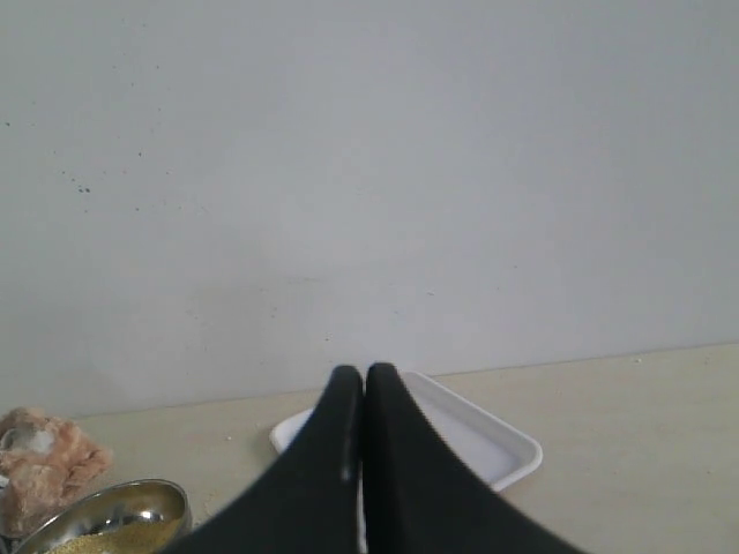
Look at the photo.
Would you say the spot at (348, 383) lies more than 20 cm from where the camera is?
nope
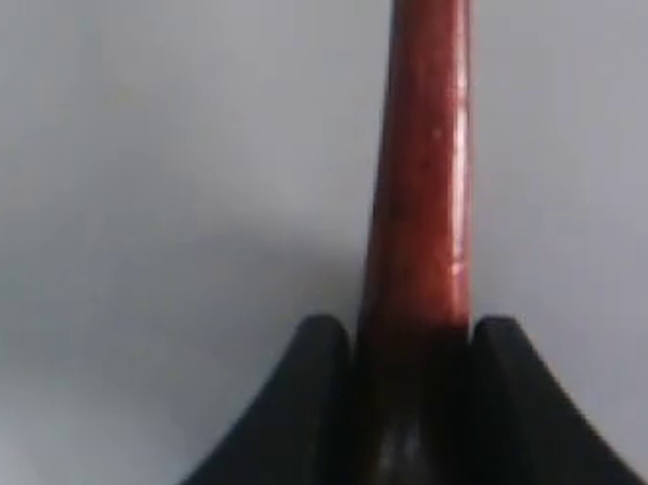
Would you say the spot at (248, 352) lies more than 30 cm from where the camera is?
nope
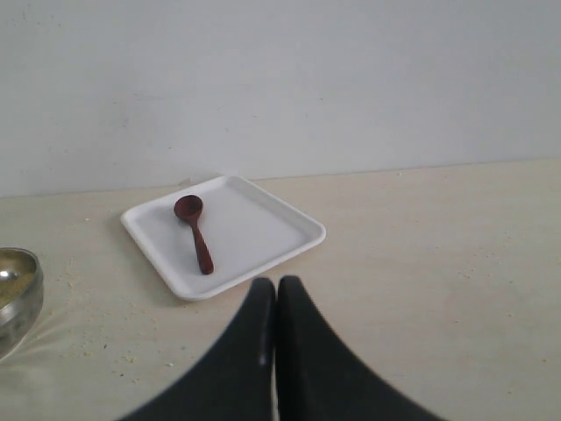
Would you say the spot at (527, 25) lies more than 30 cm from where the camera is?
yep
